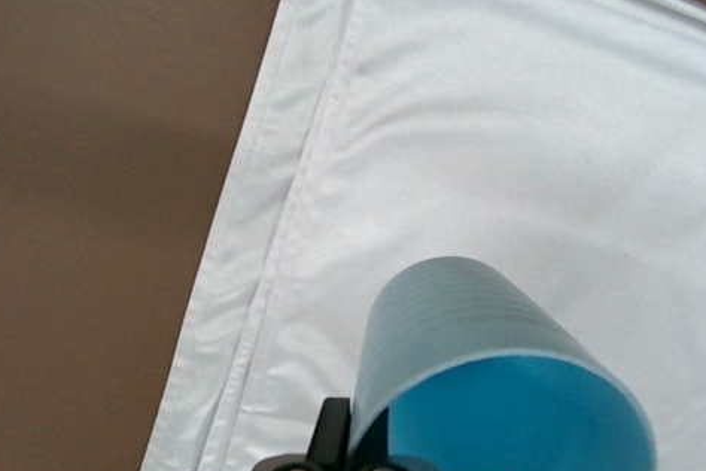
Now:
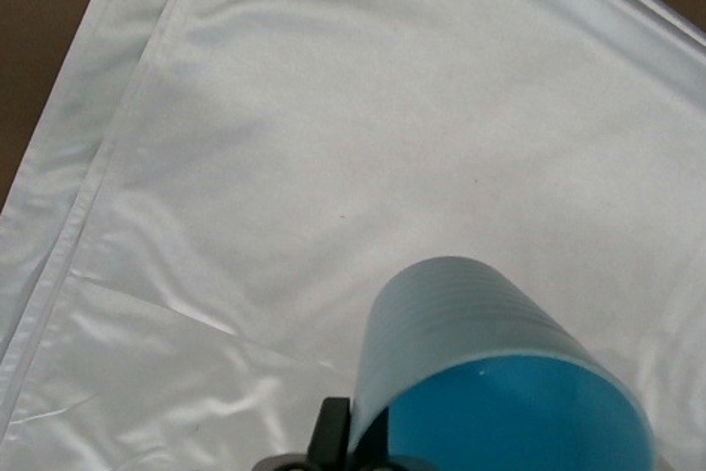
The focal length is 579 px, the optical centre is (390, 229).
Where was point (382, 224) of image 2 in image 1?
hidden
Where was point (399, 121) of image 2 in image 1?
[543, 212]
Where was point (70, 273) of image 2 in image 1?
[242, 410]
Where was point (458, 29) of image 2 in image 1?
[590, 113]
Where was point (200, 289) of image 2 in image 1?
hidden
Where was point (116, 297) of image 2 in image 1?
[288, 425]
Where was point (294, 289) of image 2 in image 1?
hidden
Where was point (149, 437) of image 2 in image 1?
out of view
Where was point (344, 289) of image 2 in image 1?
hidden
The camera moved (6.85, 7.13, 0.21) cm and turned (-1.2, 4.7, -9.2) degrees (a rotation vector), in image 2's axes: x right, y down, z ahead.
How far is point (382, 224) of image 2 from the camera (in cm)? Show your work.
In image 1: hidden, so can't triangulate
Depth by eye ~ 43.3 cm
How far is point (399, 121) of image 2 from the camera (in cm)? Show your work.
In image 1: (543, 212)
Lens distortion: small
Corrected for the turn = (543, 212) rotated by (1.2, -4.7, 9.2) degrees = (495, 221)
Parallax in y = 221 - 121 = 100 px
Pixels from centre = 221 - 229 = -8 px
Depth = (focal length * move down - pixels from centre * move ahead) / parallax = (579 * 7.13 - (-8) * 0.21) / 100 = (4128.27 - (-1.68)) / 100 = 4129.95 / 100 = 41.3 cm
